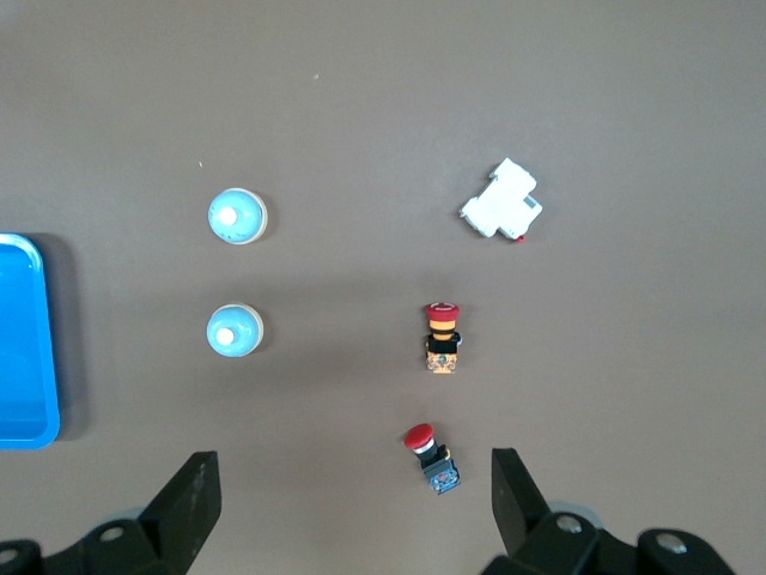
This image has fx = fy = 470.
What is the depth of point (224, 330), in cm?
51.9
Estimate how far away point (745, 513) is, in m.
0.569
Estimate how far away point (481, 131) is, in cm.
52.0
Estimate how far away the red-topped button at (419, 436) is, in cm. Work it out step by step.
Real size: about 3.7 cm
Opposite edges: (404, 444), (432, 430)
Apparent size = sqrt((432 - 404)^2 + (444 - 430)^2) = 31 px
Depth = focal length * real size / apparent size = 470 * 3.7 / 31 = 56.1 cm
